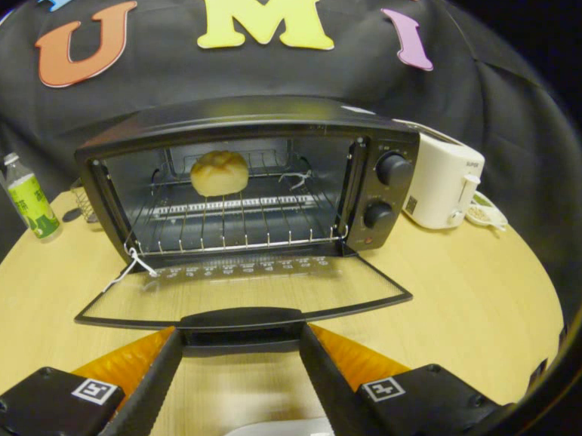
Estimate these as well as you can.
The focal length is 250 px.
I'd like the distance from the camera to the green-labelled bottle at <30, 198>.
Roughly 23.5 cm from the viewpoint.
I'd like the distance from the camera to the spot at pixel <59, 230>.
Roughly 31.0 cm from the viewpoint.
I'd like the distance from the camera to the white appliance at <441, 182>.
Roughly 31.9 cm from the viewpoint.
